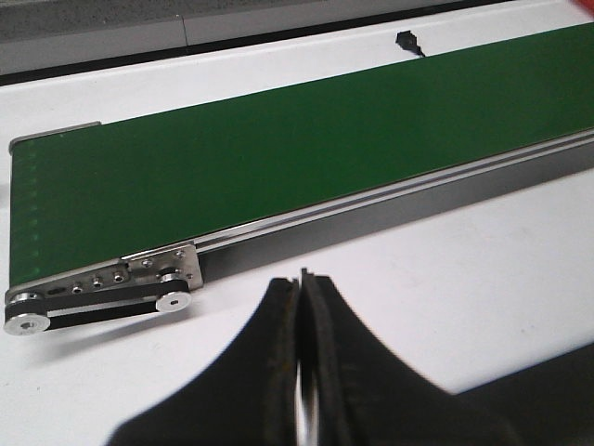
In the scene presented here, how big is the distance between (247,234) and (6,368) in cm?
21.0

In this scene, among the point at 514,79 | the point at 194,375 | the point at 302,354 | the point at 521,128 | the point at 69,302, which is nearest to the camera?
the point at 302,354

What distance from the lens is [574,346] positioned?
37.3 cm

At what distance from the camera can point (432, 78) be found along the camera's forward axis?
0.470 meters

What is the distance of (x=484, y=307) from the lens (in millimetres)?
391

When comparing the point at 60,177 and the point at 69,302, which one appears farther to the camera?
the point at 60,177

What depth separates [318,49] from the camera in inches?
24.41

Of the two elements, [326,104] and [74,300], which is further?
[326,104]

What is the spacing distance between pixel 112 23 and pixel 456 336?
0.500 m

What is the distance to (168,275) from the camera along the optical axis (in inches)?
14.00

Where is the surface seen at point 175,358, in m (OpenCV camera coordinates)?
(-0.096, 0.123, 0.361)

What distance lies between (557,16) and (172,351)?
0.708 m

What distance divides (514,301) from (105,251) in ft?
1.106

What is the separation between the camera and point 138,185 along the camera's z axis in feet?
1.241

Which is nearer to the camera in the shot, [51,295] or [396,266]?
[51,295]

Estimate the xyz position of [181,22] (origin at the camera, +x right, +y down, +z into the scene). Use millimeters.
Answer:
(-145, -223, 570)

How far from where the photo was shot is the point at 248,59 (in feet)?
1.973

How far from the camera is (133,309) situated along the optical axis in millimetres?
352

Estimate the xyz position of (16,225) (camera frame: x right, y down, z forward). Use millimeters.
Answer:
(-215, 17, 350)

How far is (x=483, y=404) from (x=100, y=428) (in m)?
0.280

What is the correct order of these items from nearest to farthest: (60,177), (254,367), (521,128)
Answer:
(254,367) < (60,177) < (521,128)

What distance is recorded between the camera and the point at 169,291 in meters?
0.344

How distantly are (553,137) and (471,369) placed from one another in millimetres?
222
